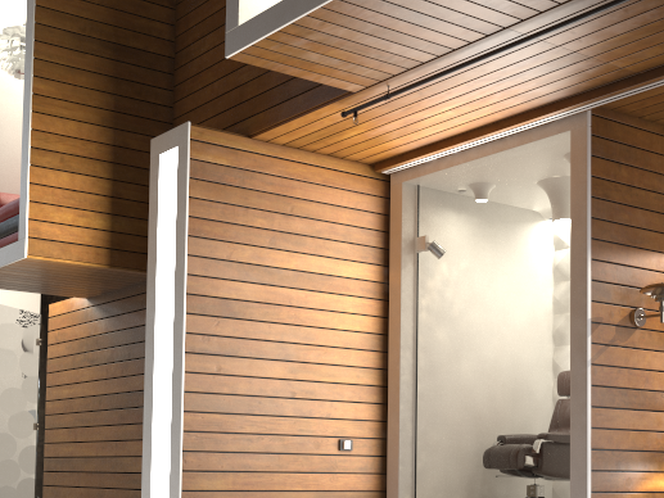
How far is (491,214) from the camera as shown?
936 centimetres

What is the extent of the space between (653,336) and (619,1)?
103 inches

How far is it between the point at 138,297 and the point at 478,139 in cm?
323

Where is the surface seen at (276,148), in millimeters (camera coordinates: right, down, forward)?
(-398, -720, 8429)

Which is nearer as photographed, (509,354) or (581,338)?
(581,338)

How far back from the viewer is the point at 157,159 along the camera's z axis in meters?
8.35

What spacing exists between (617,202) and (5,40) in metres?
5.59

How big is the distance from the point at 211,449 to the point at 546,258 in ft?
11.6

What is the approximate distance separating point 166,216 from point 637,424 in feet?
11.6

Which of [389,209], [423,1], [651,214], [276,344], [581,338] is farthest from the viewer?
[389,209]

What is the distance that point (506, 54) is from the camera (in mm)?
6618

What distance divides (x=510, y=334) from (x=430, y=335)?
34.0 inches

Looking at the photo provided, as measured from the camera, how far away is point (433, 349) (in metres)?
8.79

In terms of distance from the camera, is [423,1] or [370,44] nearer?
[423,1]

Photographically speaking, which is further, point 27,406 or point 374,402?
point 27,406

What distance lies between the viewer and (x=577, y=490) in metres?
6.97

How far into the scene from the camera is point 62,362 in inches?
419

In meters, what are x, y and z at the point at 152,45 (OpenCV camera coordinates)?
(-1.42, -1.59, 9.32)

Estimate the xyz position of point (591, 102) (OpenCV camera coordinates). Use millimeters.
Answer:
(1609, -903, 7177)

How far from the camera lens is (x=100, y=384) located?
9893mm

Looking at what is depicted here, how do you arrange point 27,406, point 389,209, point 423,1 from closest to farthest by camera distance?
point 423,1 → point 389,209 → point 27,406

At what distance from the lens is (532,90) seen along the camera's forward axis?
7.18m

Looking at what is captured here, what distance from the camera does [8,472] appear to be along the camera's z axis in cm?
1132
